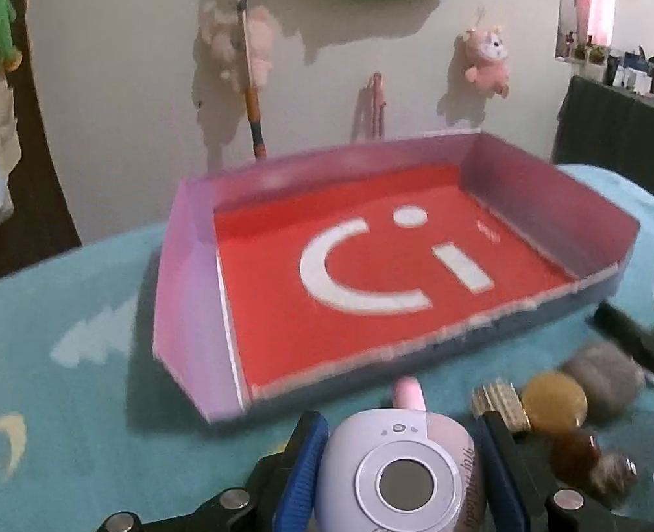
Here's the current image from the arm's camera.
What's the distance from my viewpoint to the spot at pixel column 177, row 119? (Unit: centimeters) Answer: 112.0 centimeters
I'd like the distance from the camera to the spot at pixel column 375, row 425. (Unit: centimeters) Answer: 9.8 centimeters
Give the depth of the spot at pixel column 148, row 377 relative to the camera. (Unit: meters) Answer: 0.248 meters
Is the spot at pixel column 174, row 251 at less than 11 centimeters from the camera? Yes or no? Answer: No
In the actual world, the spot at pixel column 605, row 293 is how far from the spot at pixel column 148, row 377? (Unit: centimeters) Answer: 33.6 centimeters
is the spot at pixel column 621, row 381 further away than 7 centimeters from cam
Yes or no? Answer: Yes
